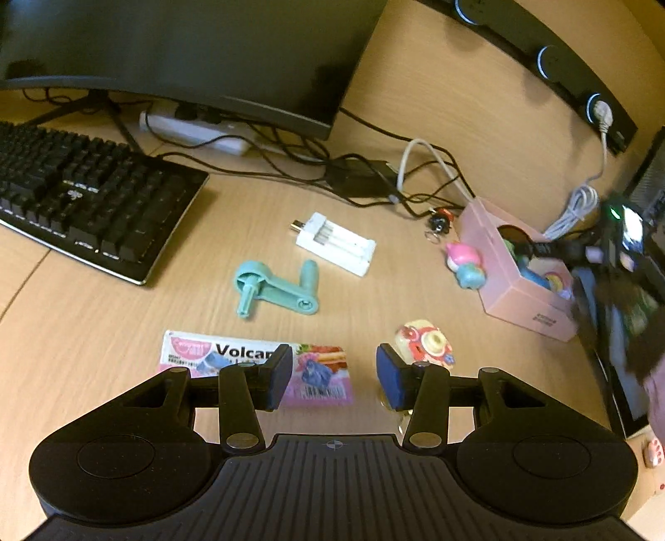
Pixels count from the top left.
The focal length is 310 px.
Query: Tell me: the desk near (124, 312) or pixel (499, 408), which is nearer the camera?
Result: pixel (499, 408)
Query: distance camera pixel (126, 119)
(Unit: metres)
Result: 0.349
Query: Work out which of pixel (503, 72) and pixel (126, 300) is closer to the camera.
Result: pixel (126, 300)
